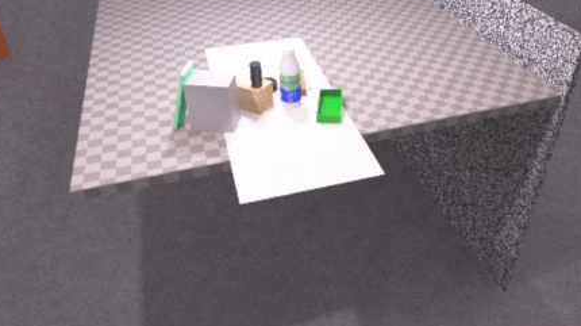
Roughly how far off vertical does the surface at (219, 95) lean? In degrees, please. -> 0
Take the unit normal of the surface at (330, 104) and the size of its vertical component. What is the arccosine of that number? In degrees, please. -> 0
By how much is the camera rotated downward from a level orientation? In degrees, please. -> 39
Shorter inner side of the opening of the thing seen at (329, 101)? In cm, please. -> 5
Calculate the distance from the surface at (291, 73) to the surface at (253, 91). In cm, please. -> 9
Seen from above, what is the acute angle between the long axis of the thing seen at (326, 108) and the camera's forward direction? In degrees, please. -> 9
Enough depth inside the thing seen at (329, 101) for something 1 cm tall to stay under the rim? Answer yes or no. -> yes
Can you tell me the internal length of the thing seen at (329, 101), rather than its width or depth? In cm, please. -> 11
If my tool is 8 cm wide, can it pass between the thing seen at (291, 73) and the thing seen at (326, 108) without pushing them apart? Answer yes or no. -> no
